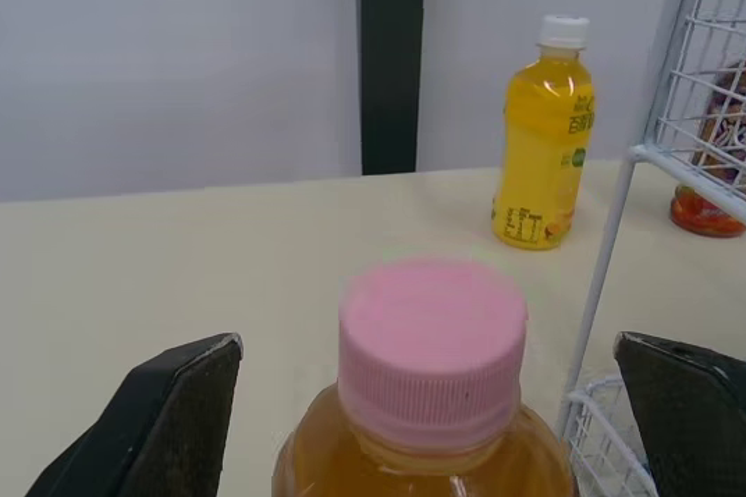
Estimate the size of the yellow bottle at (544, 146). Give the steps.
Real size ≈ 15.6 cm
Edge pixels: (532, 249), (559, 22)
Apparent size = √((559 - 532)² + (249 - 22)²) = 229 px
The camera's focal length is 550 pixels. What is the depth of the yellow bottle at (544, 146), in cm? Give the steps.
Depth = focal length · real size / apparent size = 550 · 15.6 / 229 = 37.5 cm
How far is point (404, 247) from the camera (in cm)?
42.6
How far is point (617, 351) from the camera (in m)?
0.100
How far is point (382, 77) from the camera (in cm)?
62.3
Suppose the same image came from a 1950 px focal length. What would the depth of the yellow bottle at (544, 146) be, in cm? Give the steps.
Depth = focal length · real size / apparent size = 1950 · 15.6 / 229 = 132.8 cm
